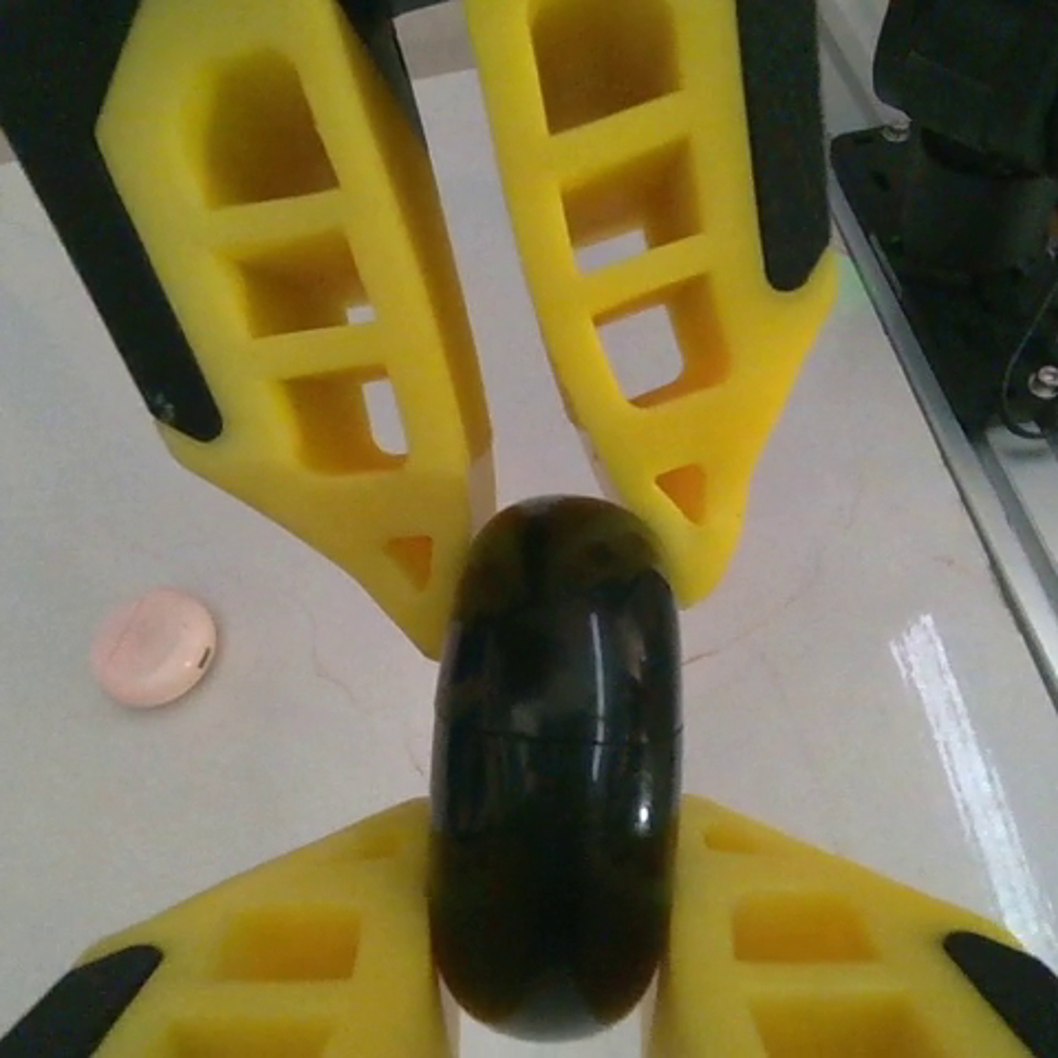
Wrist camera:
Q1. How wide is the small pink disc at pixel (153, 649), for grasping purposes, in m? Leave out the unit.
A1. 0.046

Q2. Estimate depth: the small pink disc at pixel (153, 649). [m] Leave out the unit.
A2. 0.338

